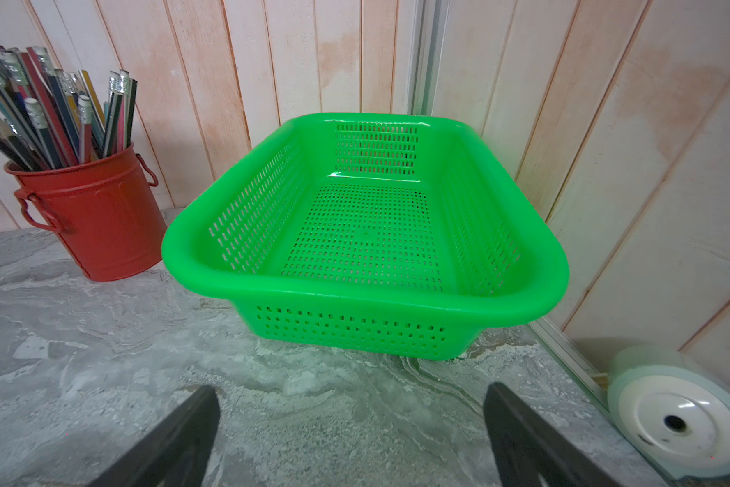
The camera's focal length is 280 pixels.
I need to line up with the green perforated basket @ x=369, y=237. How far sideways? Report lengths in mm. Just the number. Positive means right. +19
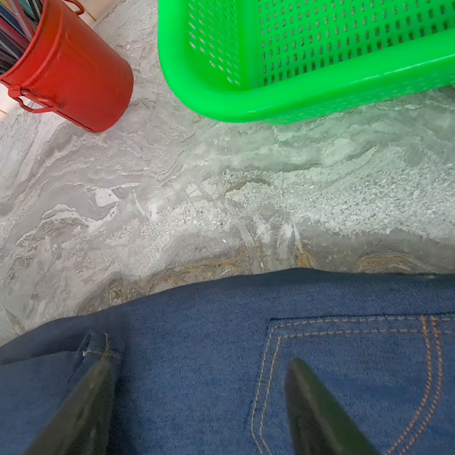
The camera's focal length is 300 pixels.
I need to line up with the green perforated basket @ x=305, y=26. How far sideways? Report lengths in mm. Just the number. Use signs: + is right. +89
